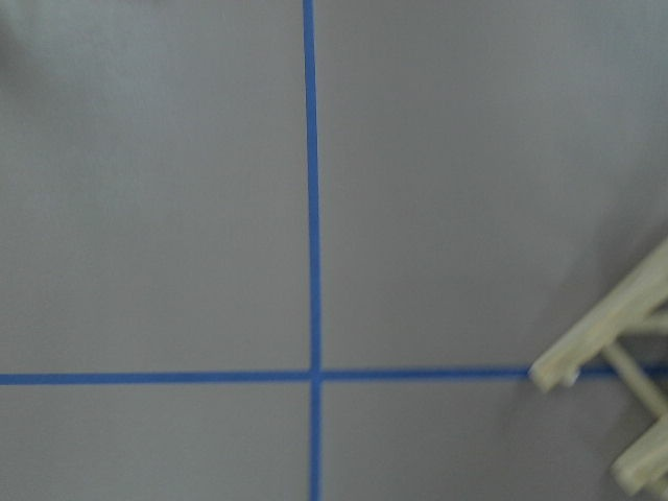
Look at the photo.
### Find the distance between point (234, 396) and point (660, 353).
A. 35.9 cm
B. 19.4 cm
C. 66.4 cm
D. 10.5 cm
A

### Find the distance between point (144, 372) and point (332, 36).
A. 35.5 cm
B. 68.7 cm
A

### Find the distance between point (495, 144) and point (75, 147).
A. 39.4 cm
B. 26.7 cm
A

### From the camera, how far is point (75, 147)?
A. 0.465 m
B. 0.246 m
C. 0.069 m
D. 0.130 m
A

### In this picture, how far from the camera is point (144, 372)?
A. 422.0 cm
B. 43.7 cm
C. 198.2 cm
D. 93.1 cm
B

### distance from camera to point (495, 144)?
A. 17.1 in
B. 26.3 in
A

